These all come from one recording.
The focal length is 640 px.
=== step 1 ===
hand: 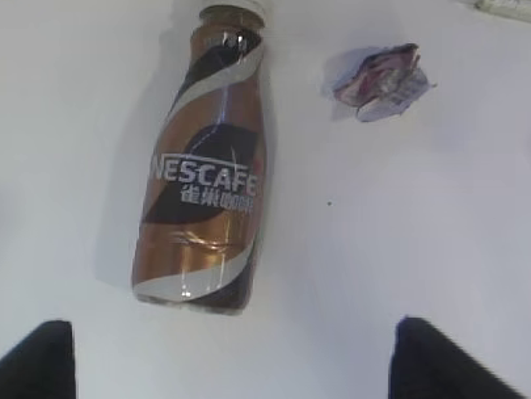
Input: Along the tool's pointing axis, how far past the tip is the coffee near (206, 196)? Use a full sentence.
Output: The forward distance from the fingertips along the gripper's pointing direction to the coffee near (206, 196) is 17.0 centimetres.
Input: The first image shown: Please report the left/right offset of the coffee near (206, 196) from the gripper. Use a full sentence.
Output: Seen from the wrist camera, the coffee near (206, 196) is offset from the fingertips by 1.1 centimetres to the left.
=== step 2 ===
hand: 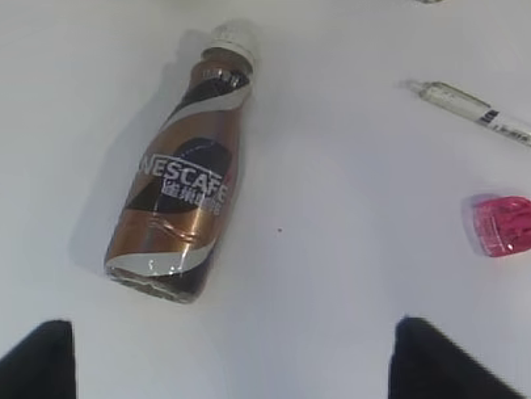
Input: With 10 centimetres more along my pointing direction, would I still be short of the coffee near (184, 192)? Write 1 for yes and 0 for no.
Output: 1
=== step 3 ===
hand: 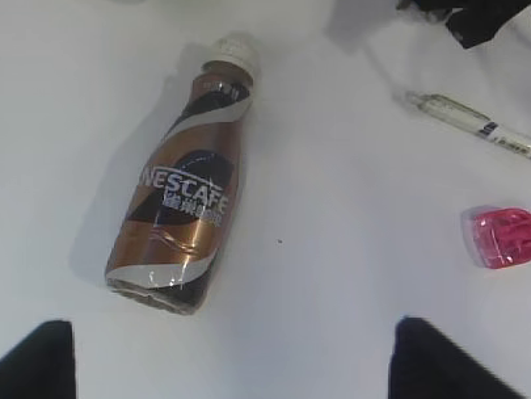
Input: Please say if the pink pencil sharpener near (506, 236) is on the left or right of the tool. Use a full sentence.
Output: In the photo, the pink pencil sharpener near (506, 236) is found to the right of the gripper.
